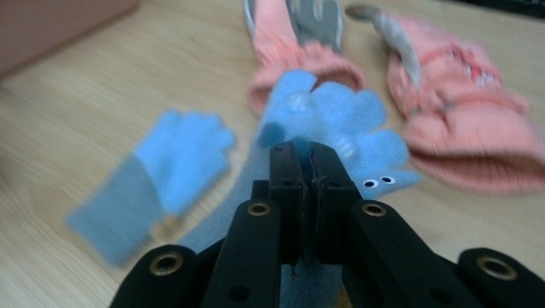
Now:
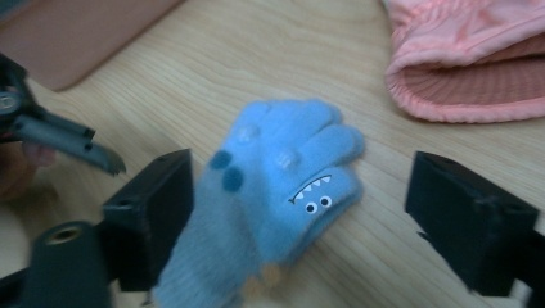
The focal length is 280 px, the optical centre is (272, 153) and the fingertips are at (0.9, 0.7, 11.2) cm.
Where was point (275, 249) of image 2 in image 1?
[172, 205]
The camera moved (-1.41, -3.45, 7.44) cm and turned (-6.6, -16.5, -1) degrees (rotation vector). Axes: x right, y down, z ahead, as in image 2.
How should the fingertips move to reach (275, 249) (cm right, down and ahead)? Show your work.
Same point in image 1: (172, 205)
Lens distortion: small
Corrected for the turn = (172, 205) rotated by (6.6, 16.5, 1) degrees = (257, 169)
Shift in y = 169 - 249 = -80 px
Pixels from centre = 169 - 153 = 16 px
Depth = (focal length × move down - pixels from centre × move ahead) / shift = (280 × (-3.45) - 16 × 7.44) / (-80) = (-966 - 119.04) / (-80) = -1085.04 / (-80) = 13.6 cm
Right of the camera = (x - centre x) × depth / focal length = (275 - 272) × 13.6 / 280 = 0.1 cm
Down from the camera = (y - centre y) × depth / focal length = (249 - 153) × 13.6 / 280 = 4.7 cm
From the fingertips = (right, down, depth) - fingertips = (0.1, 4.7, 13.6) - (0.9, 0.7, 11.2) = (-0.8, 4.0, 2.4) cm
Between the fingers? no
